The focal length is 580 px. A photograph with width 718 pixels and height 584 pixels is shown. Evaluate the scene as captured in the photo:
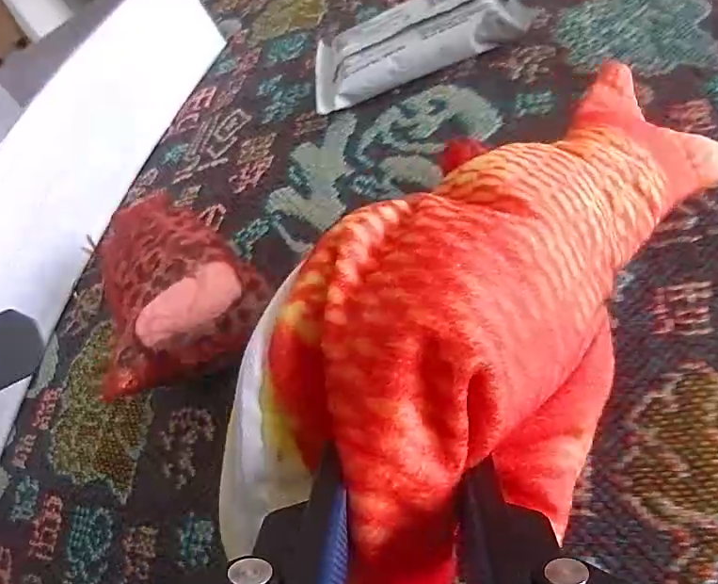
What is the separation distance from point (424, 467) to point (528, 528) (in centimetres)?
2.3

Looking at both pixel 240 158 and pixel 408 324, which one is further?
pixel 240 158

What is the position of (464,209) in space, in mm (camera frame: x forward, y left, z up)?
(121, -22, 17)

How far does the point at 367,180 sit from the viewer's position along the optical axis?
273 mm

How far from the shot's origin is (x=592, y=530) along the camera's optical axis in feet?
0.465

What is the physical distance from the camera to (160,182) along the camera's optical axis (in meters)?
0.368

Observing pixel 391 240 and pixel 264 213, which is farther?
pixel 264 213

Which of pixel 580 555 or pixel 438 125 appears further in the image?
pixel 438 125

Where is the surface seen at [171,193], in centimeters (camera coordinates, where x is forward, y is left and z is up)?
(35.3, 11.9, 6.2)

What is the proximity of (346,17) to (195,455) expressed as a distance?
0.333 m

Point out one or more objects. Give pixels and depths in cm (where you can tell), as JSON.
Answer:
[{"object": "orange plush fish", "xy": [472, 290], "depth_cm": 10.8}, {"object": "red mesh bag", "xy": [182, 290]}]

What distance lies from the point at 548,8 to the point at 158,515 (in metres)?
0.332

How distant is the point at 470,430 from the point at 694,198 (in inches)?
5.71

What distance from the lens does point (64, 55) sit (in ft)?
1.658

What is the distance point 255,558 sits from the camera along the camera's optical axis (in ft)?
0.257

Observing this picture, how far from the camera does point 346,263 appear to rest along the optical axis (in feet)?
0.385

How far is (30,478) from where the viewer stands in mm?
258

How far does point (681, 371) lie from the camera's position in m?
0.155
